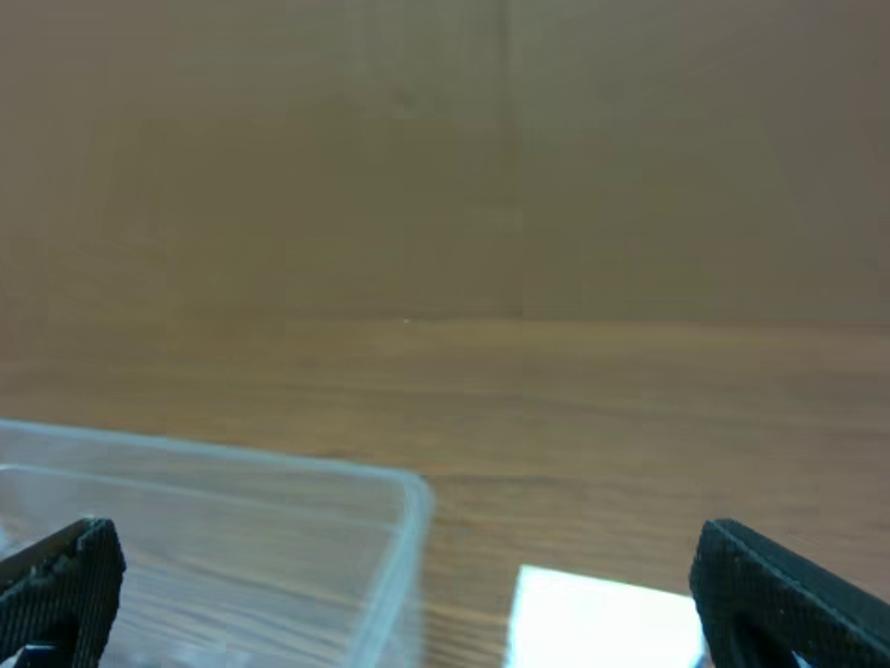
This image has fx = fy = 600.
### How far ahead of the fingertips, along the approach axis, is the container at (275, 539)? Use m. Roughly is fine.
0.20 m

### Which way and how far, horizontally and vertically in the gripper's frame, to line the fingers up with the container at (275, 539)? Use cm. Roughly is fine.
Left: 7 cm and down: 19 cm

